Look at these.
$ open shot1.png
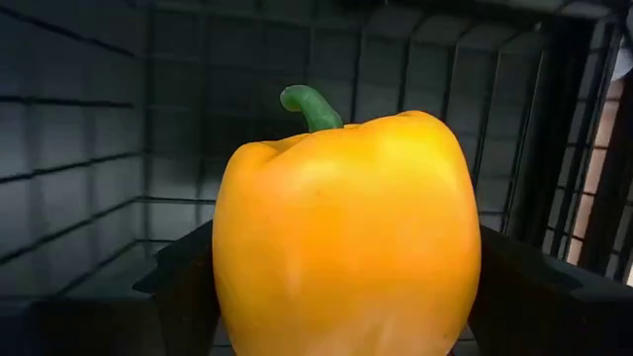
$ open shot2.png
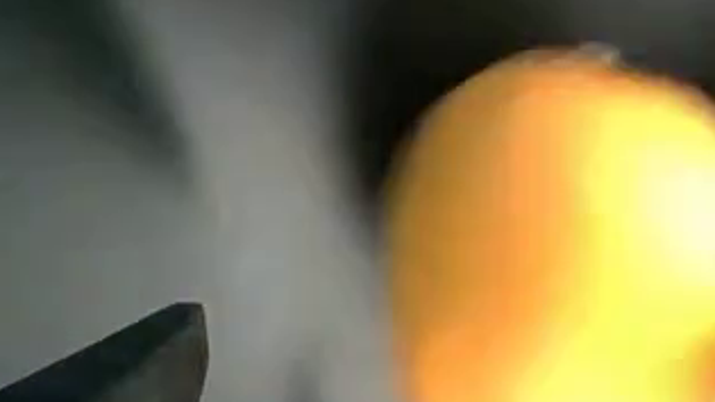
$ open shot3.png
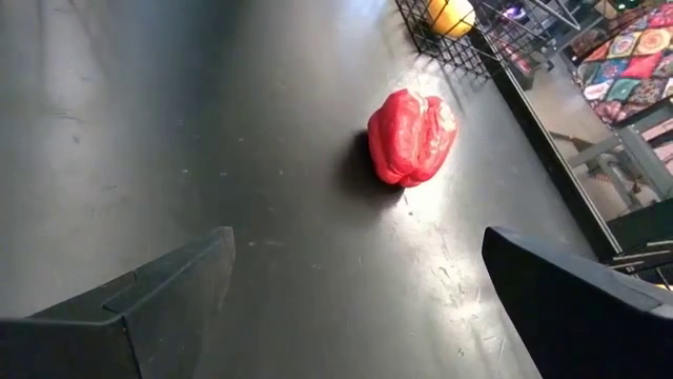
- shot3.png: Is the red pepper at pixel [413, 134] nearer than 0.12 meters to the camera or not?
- No
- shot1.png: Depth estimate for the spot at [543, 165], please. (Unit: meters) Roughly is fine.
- 0.22 meters
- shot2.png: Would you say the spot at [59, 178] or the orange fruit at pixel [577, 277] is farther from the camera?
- The spot at [59, 178]
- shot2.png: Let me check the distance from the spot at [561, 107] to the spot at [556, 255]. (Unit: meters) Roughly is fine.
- 0.02 meters
